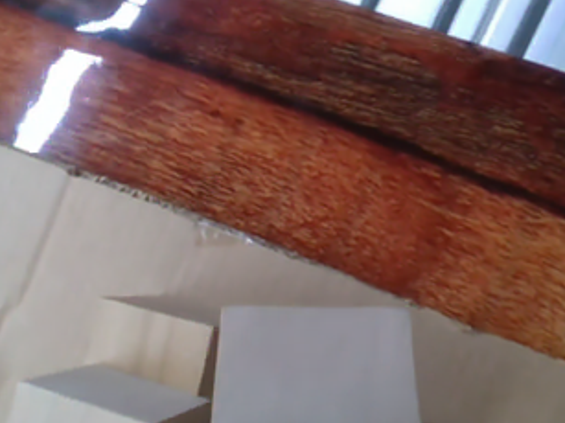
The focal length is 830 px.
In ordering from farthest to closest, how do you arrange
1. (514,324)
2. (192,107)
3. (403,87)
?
(192,107)
(403,87)
(514,324)

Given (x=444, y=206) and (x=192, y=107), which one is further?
(x=192, y=107)

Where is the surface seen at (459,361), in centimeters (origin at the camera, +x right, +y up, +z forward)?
(8.5, -7.2, 39.6)

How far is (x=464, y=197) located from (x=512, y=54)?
7.5 cm

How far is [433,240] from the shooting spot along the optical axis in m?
0.410

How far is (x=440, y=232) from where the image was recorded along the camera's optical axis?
1.342 feet

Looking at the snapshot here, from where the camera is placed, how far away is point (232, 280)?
43.4 cm

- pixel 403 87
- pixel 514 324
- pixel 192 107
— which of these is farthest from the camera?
pixel 192 107

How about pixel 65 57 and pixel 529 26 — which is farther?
pixel 65 57

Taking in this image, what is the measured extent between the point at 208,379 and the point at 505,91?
19.9 centimetres

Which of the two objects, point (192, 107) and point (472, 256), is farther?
point (192, 107)

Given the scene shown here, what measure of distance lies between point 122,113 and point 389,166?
15.4 centimetres

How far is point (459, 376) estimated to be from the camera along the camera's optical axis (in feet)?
1.298

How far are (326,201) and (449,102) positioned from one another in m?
0.080

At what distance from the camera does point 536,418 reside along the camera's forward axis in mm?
383

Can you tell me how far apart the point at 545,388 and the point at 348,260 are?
11.3 cm

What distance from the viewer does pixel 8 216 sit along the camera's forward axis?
1.565 feet

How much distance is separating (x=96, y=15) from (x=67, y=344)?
18.4 centimetres

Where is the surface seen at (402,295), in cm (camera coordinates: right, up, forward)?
(6.0, -4.2, 41.2)

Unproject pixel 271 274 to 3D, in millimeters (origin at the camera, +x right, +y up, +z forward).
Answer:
(-6, -33, 428)

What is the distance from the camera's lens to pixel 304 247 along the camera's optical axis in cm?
42.9

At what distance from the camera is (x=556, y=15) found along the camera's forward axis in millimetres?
402

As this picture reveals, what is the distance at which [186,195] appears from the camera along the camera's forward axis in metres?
0.452
